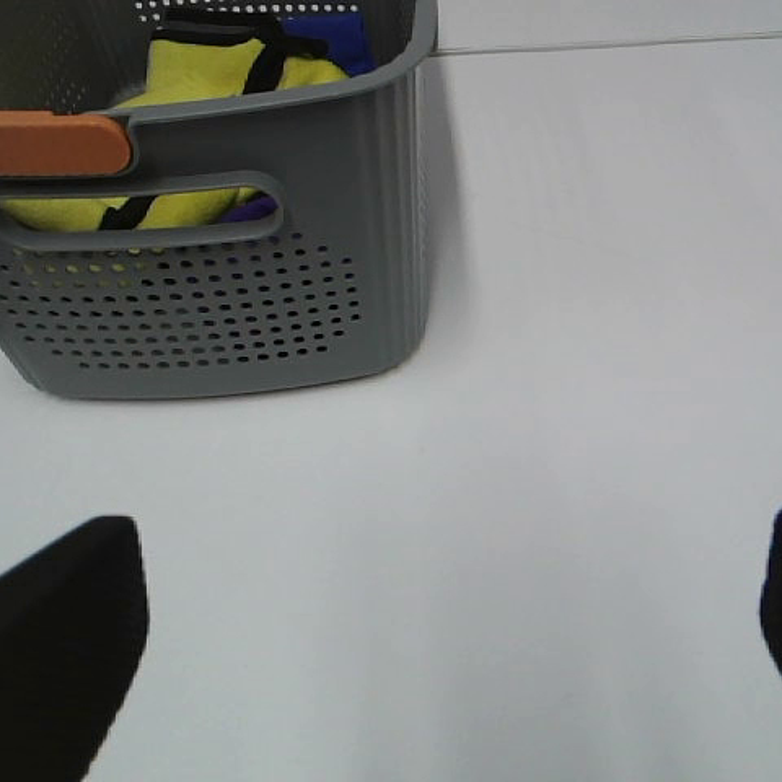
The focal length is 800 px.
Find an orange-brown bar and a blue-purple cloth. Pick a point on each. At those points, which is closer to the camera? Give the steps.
Orange-brown bar: at (31, 144), depth ≈ 28.8 cm
Blue-purple cloth: at (342, 41), depth ≈ 57.9 cm
Depths: 28.8 < 57.9
Closer to the camera: orange-brown bar
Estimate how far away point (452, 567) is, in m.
0.371
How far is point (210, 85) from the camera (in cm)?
50.6
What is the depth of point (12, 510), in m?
0.394
